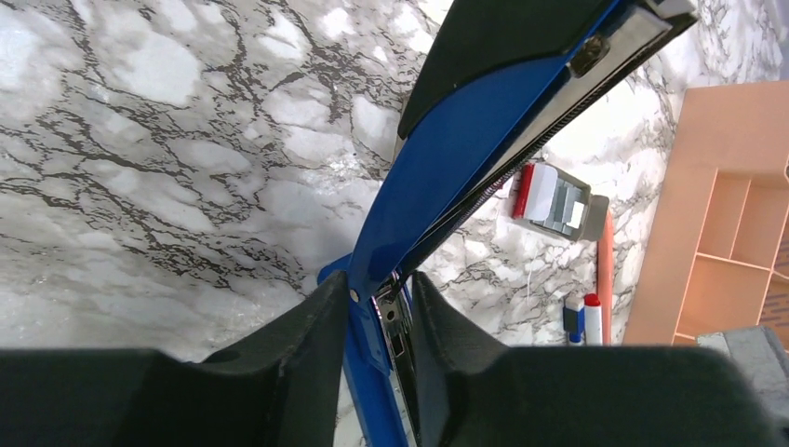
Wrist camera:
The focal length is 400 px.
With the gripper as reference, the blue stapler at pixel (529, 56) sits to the right.
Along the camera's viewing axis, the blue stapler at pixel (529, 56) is 65 millimetres out.
